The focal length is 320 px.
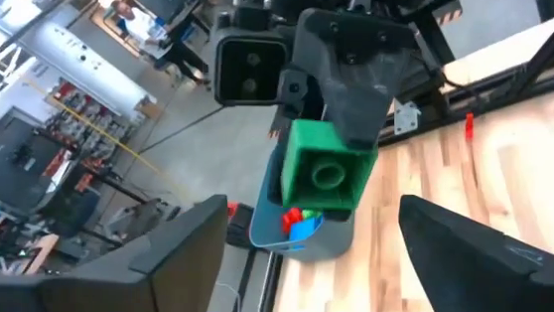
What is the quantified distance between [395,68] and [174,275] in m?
0.14

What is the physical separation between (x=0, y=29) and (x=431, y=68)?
6272 mm

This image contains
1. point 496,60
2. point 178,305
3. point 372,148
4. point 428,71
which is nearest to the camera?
point 178,305

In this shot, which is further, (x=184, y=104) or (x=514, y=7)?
(x=184, y=104)

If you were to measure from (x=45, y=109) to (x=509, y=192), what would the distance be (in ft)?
20.07

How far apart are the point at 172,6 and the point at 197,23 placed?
43.2 centimetres

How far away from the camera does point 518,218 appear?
456 millimetres

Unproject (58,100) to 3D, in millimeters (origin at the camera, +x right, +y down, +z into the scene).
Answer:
(-3489, -880, 5164)

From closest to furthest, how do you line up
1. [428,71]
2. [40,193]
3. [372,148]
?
[372,148], [428,71], [40,193]

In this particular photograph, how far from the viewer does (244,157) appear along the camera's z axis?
9.896ft

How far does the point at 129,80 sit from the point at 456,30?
17.242 feet

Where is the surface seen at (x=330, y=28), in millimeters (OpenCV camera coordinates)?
(27, -64, 160)

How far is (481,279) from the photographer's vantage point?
0.07 meters

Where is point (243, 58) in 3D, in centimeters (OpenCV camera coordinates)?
(-2.1, -6.1, 20.1)

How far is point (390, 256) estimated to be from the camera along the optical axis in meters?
0.56

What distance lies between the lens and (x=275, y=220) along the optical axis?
0.72 m

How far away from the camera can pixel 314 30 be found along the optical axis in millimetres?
161

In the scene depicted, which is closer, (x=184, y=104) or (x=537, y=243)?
(x=537, y=243)

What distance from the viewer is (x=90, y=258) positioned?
111.81 inches

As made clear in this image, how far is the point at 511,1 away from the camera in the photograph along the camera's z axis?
6.292 ft

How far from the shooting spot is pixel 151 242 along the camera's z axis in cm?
7.2

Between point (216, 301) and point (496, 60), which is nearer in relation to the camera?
point (496, 60)

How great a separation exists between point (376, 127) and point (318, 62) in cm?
5.4
